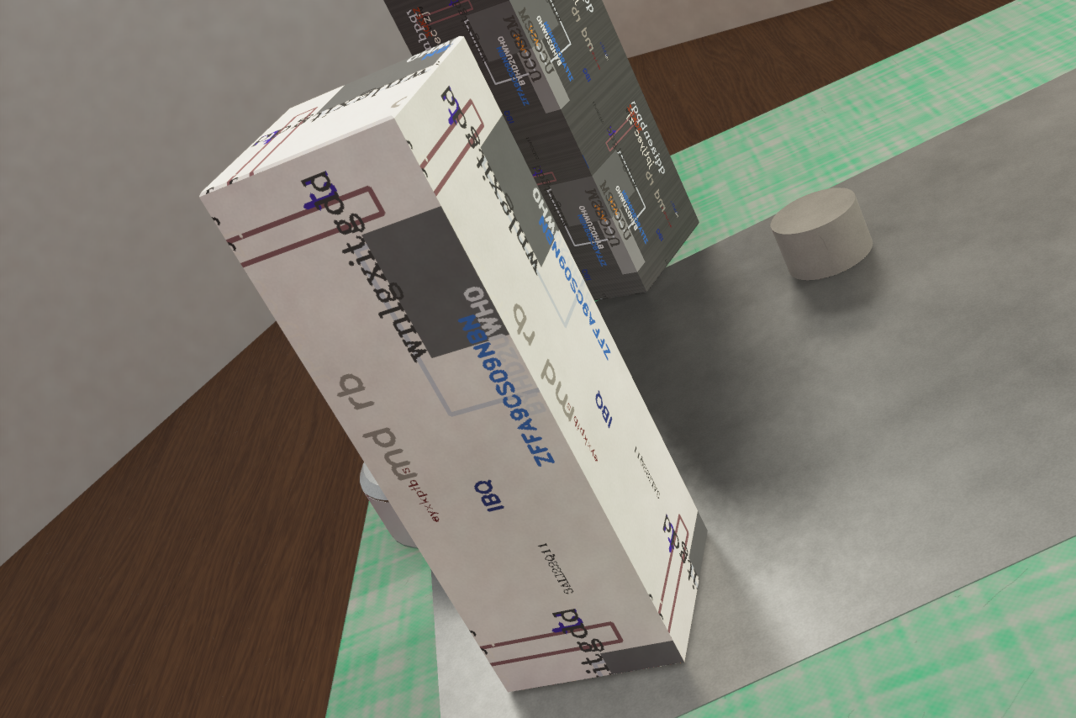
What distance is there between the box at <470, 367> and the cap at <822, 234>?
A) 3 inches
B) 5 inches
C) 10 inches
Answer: C)
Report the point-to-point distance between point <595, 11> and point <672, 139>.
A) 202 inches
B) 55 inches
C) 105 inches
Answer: C)
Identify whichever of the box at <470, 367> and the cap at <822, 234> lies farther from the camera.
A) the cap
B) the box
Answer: A)
